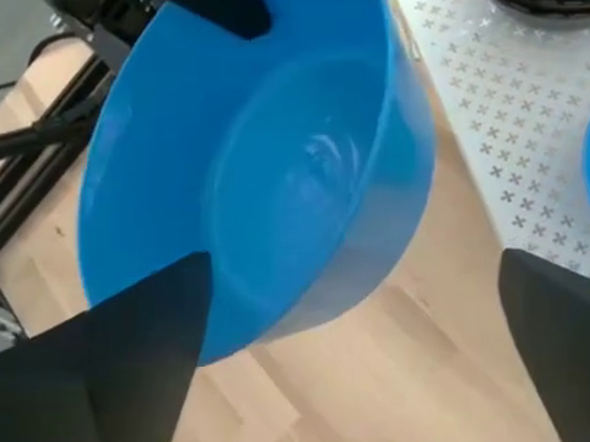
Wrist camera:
In this wrist-cam shot, is the blue bowl near (263, 155) on the left or the right side of the fingers? Answer: Left.
How far does the hand have to reach forward to get level with the blue bowl near (263, 155), in centimeters? Answer: About 7.1cm.
